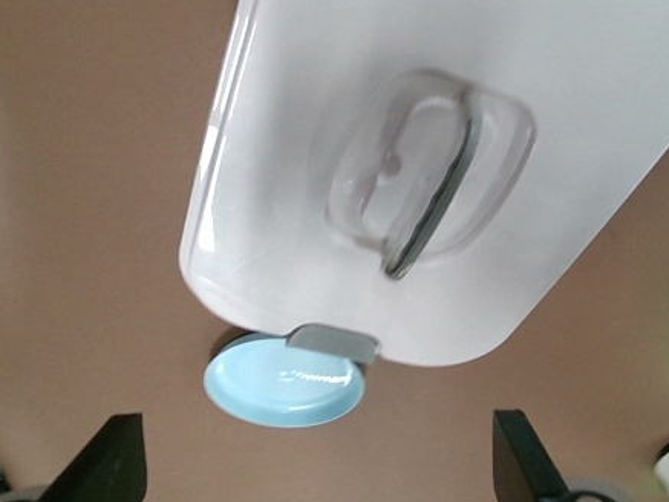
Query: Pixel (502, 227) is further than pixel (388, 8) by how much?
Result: 94 mm
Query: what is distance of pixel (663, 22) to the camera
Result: 257 mm
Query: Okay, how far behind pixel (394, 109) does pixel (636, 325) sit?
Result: 349 mm
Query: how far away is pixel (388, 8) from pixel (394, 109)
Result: 54 mm
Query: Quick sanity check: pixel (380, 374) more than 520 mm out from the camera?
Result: yes
